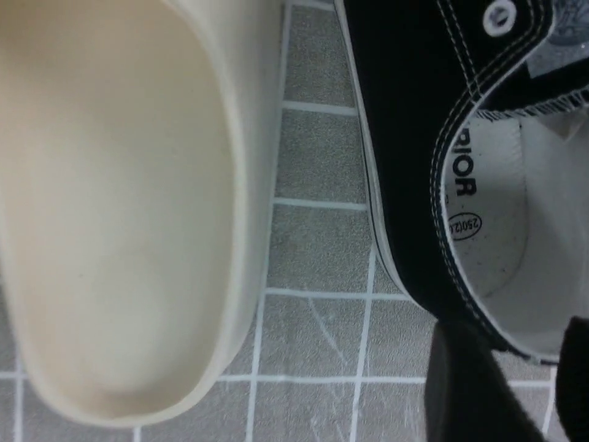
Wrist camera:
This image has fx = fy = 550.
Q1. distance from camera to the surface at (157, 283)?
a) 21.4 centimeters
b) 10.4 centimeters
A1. a)

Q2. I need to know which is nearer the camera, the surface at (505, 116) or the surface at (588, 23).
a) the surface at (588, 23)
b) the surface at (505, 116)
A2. a)

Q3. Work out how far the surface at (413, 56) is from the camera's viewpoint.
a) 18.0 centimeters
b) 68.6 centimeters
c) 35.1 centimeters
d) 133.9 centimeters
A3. a)

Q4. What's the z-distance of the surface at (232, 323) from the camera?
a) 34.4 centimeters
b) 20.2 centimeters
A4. b)

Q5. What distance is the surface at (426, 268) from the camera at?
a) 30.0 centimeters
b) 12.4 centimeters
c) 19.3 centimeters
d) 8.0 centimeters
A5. c)

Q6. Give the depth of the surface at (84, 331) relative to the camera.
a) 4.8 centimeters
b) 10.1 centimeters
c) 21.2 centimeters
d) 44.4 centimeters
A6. c)

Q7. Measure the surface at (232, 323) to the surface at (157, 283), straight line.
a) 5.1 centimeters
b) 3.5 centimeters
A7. b)

